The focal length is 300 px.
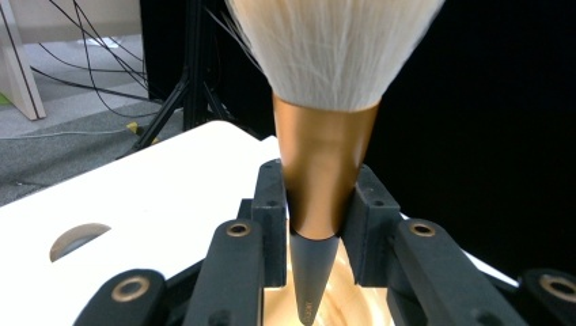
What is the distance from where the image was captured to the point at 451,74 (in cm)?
72.1

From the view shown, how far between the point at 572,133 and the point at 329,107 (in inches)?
33.09

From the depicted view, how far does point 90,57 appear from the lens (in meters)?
1.904

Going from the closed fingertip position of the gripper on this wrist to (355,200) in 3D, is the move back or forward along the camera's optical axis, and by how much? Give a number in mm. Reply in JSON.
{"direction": "back", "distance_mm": 28}

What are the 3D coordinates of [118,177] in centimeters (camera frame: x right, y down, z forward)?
(-18.7, 1.5, 32.5)

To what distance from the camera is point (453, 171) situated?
814 millimetres

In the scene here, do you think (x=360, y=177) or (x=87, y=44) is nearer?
(x=360, y=177)

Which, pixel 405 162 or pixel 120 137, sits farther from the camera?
pixel 120 137

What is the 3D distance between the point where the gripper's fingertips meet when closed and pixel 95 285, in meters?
0.199

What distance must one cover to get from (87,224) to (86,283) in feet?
0.259

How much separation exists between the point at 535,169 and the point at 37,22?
1764mm

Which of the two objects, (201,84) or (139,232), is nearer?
(139,232)

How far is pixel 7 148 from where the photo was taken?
46.37 inches

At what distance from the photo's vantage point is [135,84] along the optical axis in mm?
1763

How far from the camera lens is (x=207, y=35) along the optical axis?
46.29 inches

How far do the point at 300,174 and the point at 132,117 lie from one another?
65.66 inches

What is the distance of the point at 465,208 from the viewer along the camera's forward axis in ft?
2.734

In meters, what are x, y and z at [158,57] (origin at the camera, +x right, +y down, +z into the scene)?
(-0.575, -0.468, 1.300)

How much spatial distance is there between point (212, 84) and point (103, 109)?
0.629 m

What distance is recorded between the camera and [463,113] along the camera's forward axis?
740mm

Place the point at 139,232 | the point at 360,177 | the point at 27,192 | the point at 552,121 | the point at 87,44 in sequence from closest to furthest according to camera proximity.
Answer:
the point at 360,177, the point at 139,232, the point at 552,121, the point at 27,192, the point at 87,44

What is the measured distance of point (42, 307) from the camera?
0.196m

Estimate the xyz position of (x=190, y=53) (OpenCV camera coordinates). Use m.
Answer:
(-0.397, -0.448, 1.200)

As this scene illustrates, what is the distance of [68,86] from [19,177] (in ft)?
2.389

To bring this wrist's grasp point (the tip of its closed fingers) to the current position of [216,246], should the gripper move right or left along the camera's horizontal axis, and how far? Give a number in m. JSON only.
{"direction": "left", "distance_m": 0.025}

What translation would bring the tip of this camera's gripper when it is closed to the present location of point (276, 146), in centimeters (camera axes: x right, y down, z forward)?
(-2.6, -3.2, 31.3)

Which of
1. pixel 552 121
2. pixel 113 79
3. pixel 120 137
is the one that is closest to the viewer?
pixel 552 121
